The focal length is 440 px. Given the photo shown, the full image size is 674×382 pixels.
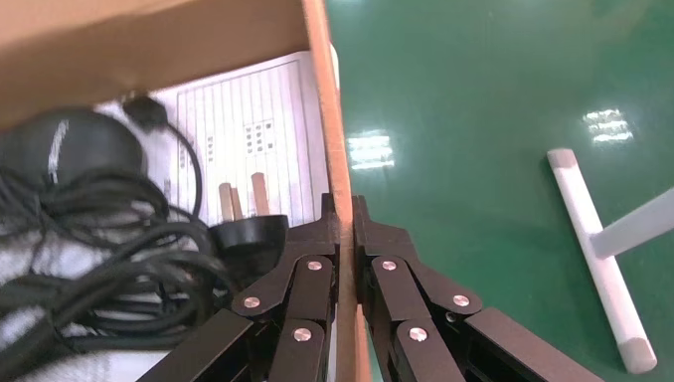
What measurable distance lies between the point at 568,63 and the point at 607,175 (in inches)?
12.79

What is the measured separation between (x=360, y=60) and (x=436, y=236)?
523 millimetres

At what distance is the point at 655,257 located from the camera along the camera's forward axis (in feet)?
3.242

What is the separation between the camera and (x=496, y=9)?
1.246 metres

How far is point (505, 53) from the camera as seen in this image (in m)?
1.193

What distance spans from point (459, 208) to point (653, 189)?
45.9 centimetres

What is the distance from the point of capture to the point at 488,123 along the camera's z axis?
1.117 metres

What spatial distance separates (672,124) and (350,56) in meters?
0.827

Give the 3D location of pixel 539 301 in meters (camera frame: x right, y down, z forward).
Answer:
(0.442, 0.244, 0.957)

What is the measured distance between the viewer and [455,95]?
1148mm

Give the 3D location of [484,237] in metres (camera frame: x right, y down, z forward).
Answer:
(0.340, 0.108, 1.012)

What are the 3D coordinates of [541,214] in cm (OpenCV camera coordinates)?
(47.7, 5.5, 103.0)

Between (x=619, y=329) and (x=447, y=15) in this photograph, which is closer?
(x=619, y=329)

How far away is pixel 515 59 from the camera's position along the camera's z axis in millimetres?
1185

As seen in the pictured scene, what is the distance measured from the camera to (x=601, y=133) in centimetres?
110.1

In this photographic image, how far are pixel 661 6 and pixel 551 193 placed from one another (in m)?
0.667

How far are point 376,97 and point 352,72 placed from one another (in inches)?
4.03

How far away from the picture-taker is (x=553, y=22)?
122.4cm

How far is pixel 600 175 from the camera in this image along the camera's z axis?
1060 millimetres

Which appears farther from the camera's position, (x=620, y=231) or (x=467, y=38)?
(x=467, y=38)
